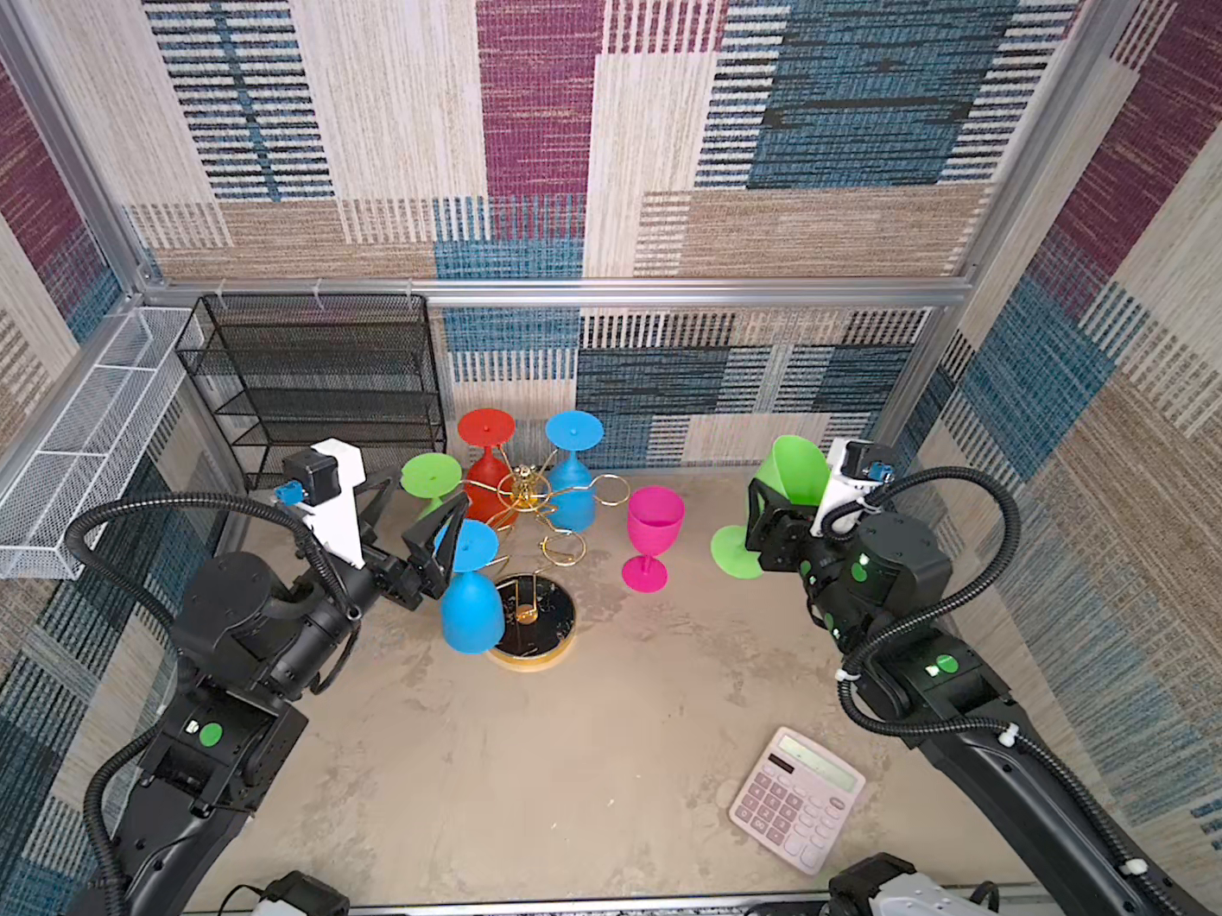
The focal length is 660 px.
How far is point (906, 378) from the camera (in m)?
1.08
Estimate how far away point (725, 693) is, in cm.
95.3
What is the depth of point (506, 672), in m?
0.98
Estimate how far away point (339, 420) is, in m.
1.17
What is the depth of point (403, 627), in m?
1.02
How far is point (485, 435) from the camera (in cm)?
85.7
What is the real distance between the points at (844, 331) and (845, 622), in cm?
67.9
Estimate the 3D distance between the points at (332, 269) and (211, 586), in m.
0.68
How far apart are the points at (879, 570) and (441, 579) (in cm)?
33.8
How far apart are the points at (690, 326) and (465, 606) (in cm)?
59.2
